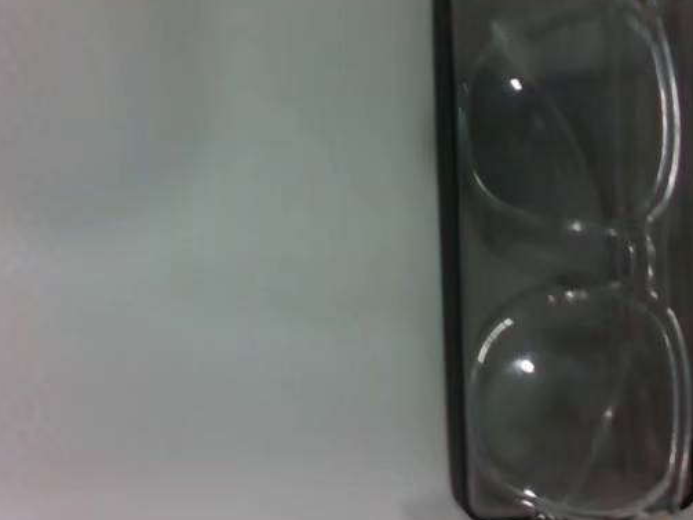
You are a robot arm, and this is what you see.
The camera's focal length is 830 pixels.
(1) How far is the spot at [138, 433] from me, looking through this camera (cm)? Number only.
Solution: 22.9
(2) How far does the spot at [335, 153] lie from the point of view of this shot (cm)? Number only.
Solution: 23.4
(3) Depth estimate for the spot at [584, 286], please. Use cm. Number only.
Solution: 24.0
(4) What distance separates the spot at [248, 373] from the camera (cm)? Number only.
Solution: 23.3
(5) How far does the camera sit from the spot at [178, 451] (cm)? Number only.
Solution: 23.1
(6) What's the length of the vector from the spot at [178, 451] to the spot at [335, 153] (cm)? Number only.
Solution: 9.3
(7) what depth is the spot at [199, 7] at
Use cm. Number only.
Solution: 22.9
